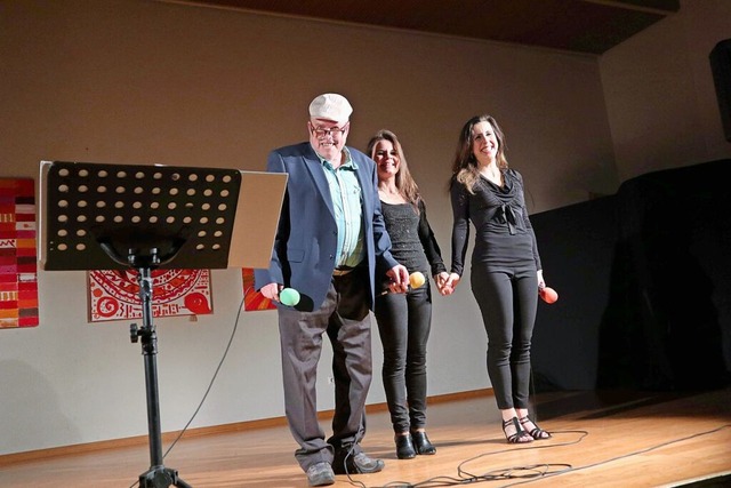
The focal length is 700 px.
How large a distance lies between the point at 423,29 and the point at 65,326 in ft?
12.7

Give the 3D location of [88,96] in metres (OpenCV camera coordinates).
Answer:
(-2.01, -1.07, 5.07)

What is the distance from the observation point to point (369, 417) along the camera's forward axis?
4836mm

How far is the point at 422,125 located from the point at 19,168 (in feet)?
10.6

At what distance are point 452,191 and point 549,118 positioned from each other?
400 cm

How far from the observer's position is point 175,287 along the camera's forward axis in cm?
504

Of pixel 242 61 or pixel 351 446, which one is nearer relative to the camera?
pixel 351 446

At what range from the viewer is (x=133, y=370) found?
4848 millimetres

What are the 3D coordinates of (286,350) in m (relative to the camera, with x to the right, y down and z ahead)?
(-0.26, 0.35, 2.31)

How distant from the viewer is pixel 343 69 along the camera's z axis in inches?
234

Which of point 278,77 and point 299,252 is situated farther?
point 278,77

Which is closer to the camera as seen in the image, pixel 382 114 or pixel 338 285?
pixel 338 285

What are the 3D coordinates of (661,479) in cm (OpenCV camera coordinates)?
(79, 63, 186)

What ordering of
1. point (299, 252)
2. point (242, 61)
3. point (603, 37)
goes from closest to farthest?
point (299, 252) → point (242, 61) → point (603, 37)

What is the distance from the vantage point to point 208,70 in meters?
5.44

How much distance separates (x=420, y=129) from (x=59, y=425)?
367 cm

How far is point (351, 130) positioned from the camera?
5902 millimetres

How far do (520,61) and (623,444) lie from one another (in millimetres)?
4876

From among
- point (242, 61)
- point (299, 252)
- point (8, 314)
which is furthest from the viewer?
point (242, 61)

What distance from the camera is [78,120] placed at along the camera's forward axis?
501 centimetres

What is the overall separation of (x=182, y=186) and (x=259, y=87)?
13.2 ft

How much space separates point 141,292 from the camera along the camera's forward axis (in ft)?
5.87

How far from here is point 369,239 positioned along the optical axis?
2424 mm
